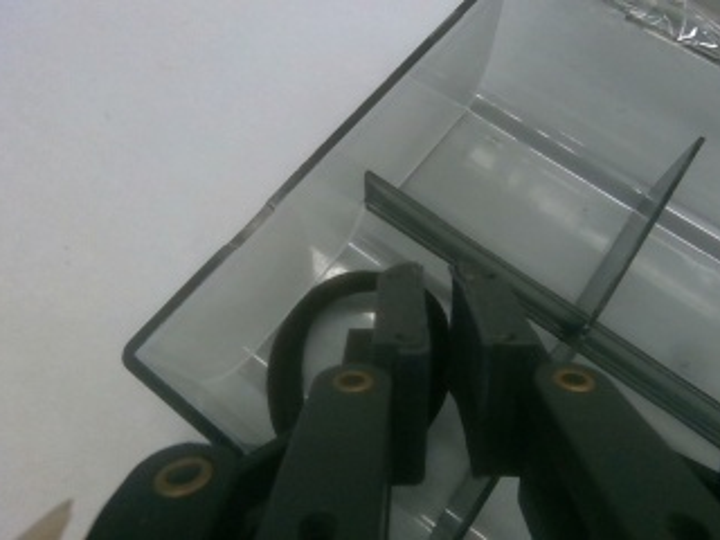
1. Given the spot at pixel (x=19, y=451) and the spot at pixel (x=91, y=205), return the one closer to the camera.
The spot at pixel (x=19, y=451)
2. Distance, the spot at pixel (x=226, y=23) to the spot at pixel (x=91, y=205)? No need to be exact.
Roughly 3 in
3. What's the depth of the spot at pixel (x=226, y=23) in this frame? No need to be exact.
Roughly 7 in
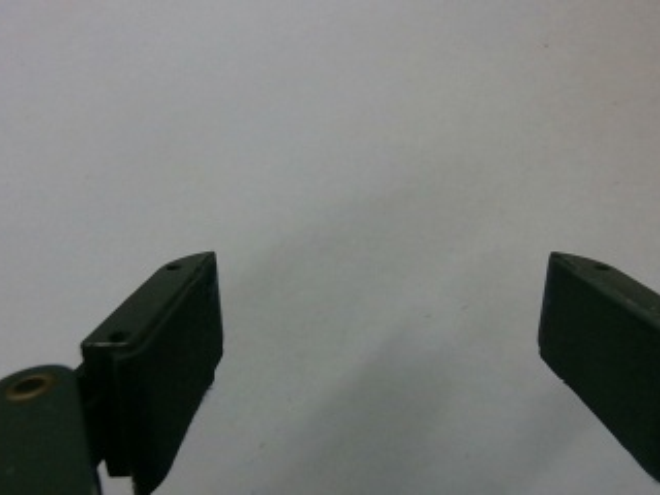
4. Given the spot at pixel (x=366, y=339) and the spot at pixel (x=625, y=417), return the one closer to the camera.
The spot at pixel (x=625, y=417)
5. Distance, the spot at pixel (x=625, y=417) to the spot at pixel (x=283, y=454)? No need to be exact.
Roughly 4 in
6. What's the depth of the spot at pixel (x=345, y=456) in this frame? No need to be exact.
Roughly 5 in
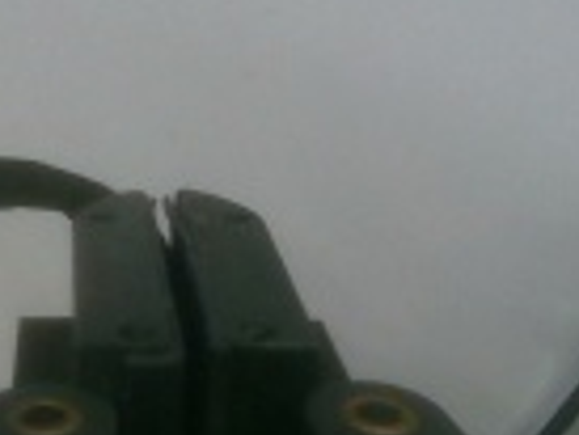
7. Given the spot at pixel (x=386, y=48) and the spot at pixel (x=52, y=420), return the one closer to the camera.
The spot at pixel (x=52, y=420)
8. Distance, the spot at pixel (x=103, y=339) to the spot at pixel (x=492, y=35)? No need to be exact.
Roughly 6 in
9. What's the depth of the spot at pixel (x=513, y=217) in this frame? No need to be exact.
Roughly 7 in
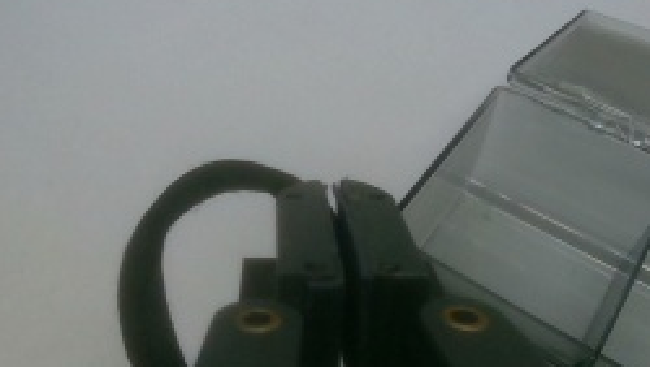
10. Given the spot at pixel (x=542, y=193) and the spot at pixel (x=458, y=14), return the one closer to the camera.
The spot at pixel (x=542, y=193)
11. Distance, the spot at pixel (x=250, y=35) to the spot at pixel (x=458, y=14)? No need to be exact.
Roughly 4 in
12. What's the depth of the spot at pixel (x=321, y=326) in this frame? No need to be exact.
Roughly 3 in
